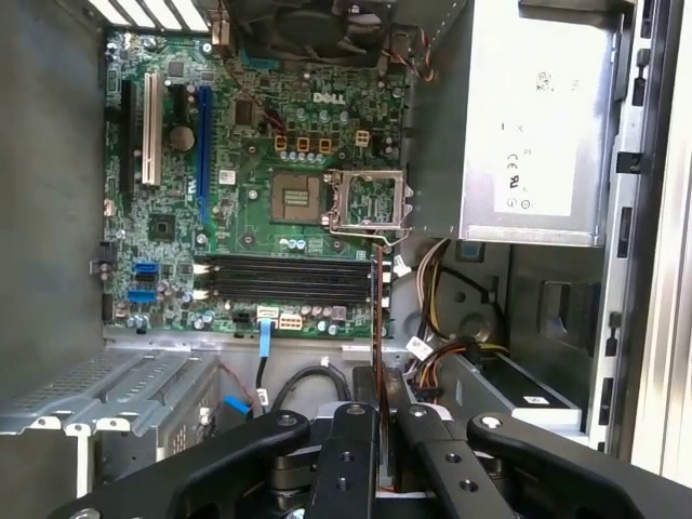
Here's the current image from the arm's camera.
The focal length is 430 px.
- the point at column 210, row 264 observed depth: 35.1 centimeters
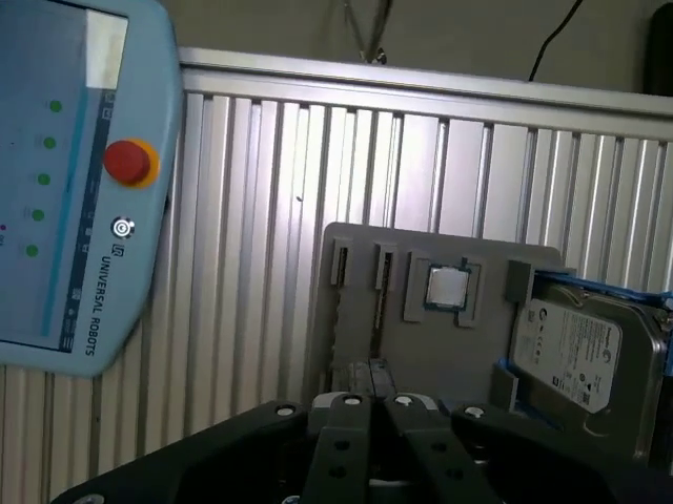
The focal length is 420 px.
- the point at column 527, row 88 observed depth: 35.1 centimeters
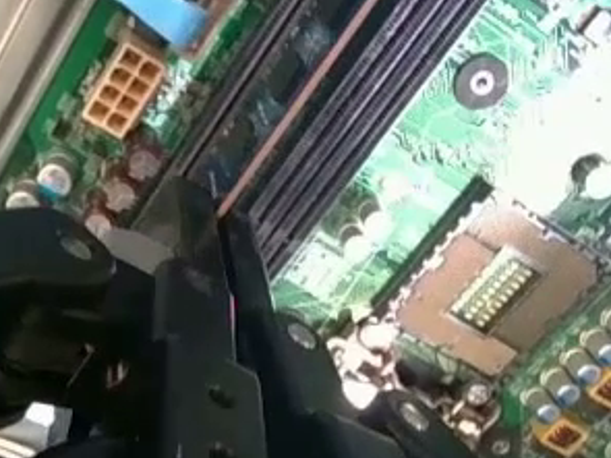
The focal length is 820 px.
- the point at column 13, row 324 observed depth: 9.7 centimeters
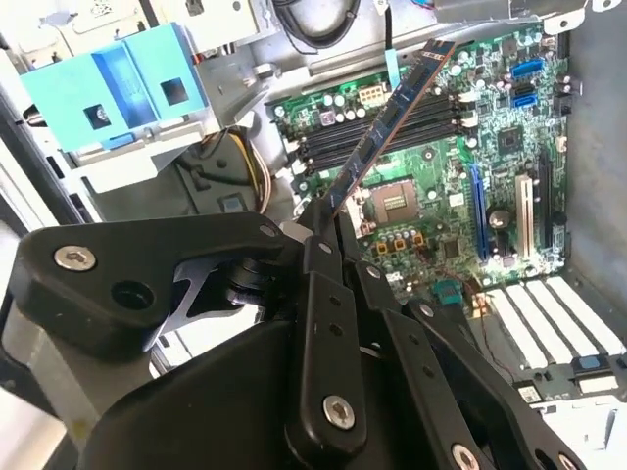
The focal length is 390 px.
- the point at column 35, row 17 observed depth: 18.1 centimeters
